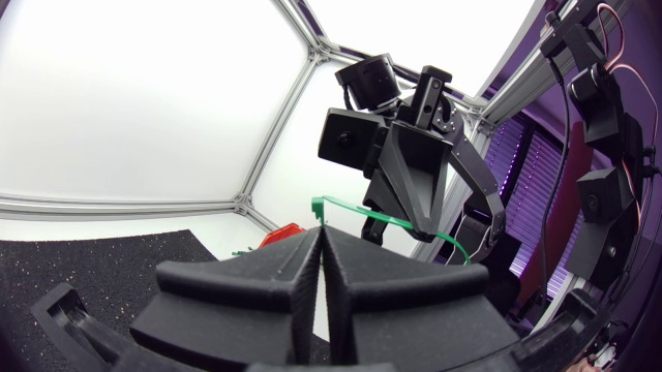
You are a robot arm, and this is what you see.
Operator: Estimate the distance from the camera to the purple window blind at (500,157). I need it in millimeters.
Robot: 2048 millimeters
